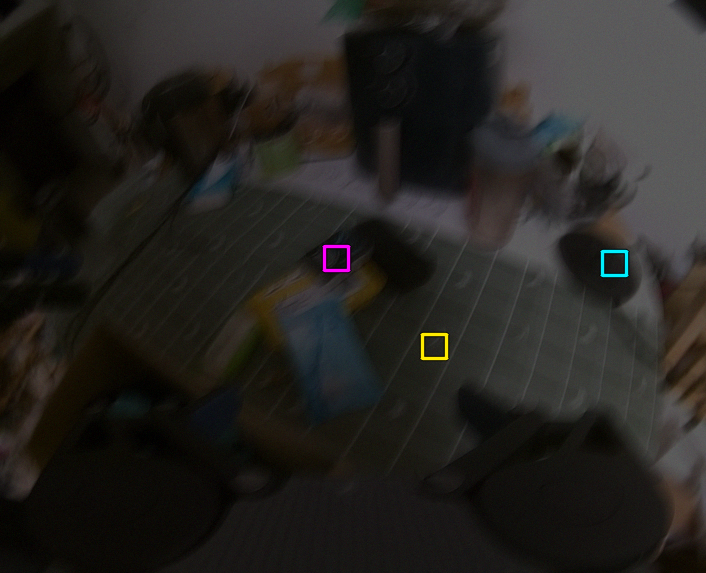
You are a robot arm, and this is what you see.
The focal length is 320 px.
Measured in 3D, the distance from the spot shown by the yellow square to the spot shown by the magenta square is 16 cm.
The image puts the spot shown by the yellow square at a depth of 38 cm.
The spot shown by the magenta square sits 39 cm from the camera.
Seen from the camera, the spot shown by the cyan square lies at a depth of 39 cm.
